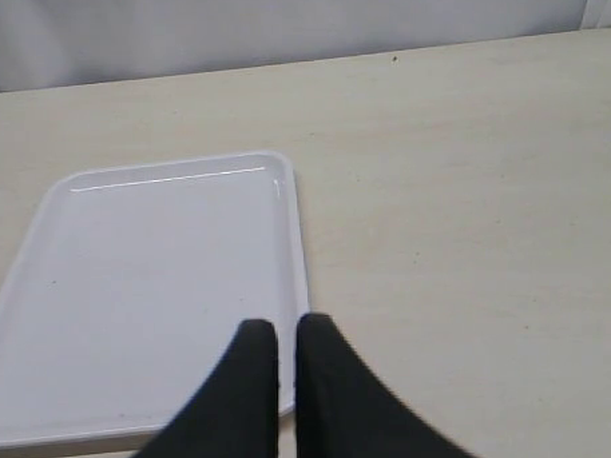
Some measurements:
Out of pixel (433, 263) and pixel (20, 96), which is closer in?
pixel (433, 263)
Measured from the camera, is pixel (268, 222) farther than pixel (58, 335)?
yes
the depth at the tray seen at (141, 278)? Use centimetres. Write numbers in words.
forty-one centimetres
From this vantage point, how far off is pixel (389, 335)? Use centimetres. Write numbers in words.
thirty-five centimetres
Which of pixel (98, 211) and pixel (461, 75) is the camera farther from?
pixel (461, 75)
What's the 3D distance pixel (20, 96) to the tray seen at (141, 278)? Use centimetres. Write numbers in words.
thirty-nine centimetres
